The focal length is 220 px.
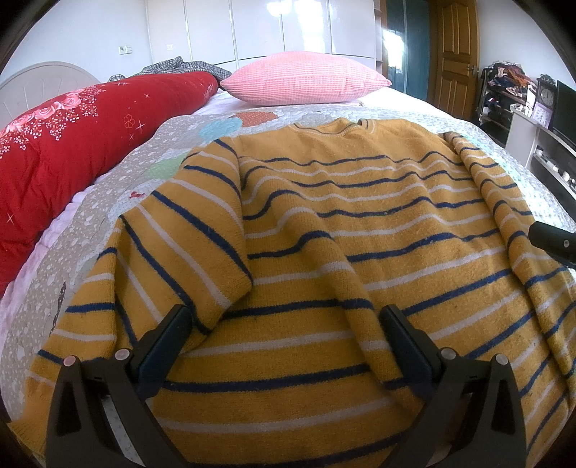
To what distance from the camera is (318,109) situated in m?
0.405

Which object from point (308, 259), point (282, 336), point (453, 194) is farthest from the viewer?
point (453, 194)

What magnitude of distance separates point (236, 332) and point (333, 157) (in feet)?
0.647

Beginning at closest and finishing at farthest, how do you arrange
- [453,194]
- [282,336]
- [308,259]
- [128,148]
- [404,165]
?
[282,336]
[308,259]
[453,194]
[404,165]
[128,148]

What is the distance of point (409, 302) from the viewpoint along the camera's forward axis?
10.2 cm

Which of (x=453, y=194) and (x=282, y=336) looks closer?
(x=282, y=336)

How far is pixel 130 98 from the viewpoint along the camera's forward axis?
1.022 feet

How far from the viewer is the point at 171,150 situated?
32.5 centimetres

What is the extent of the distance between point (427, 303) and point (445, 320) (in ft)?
0.047

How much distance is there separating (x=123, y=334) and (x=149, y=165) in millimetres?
283

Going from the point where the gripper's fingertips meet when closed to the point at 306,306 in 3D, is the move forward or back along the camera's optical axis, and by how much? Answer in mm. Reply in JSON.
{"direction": "back", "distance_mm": 21}

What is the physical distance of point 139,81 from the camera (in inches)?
13.62

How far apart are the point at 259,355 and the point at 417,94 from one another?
353.4 cm

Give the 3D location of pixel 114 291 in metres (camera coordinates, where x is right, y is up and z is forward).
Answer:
(-0.113, -0.033, 0.111)

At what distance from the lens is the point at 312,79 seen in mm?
426

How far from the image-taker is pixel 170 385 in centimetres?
8.2

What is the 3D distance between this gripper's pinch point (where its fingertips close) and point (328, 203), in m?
0.079

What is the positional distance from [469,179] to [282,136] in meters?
0.249

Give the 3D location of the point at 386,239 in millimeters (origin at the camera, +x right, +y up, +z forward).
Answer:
(67, 1, 137)

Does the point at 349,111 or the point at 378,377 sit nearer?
the point at 378,377

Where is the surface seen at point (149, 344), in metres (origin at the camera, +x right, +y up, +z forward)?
(-0.055, -0.042, 0.070)

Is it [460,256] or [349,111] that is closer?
[460,256]

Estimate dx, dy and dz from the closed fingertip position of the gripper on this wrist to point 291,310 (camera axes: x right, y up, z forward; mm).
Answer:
(3, -1, -21)

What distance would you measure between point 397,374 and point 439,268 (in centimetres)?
7.4

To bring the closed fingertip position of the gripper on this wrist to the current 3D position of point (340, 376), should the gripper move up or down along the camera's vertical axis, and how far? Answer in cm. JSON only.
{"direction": "down", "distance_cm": 2.6}

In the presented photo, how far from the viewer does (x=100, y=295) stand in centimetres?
10.2

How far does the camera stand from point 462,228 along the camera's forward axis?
13.5 cm
